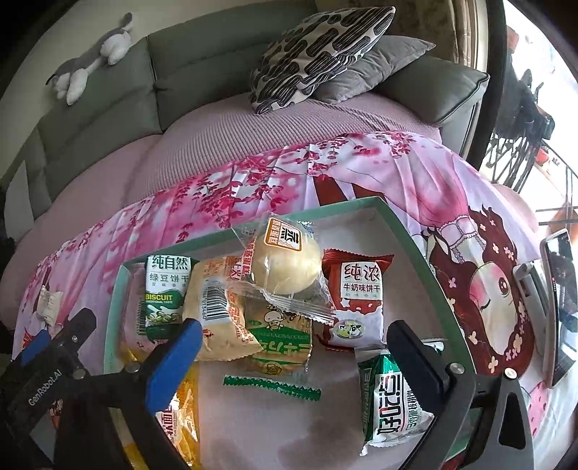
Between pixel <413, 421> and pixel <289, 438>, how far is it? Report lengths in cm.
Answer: 8.5 cm
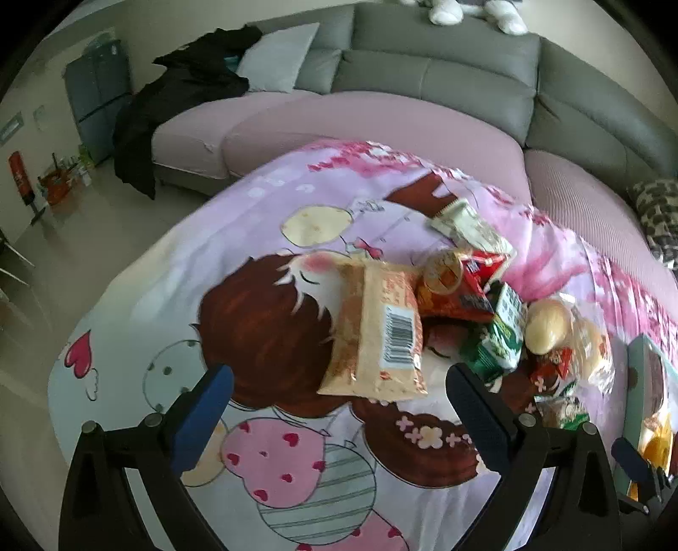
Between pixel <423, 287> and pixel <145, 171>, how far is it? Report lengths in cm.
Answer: 130.0 cm
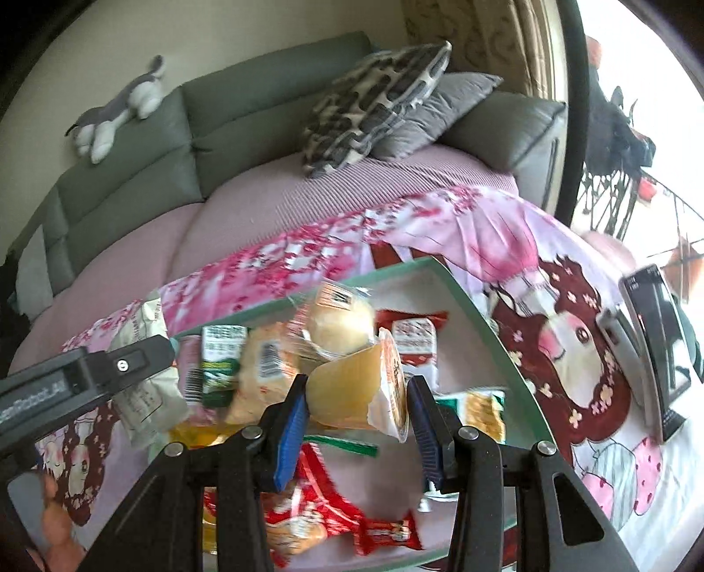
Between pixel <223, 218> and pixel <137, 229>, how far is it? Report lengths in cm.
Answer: 55.0 cm
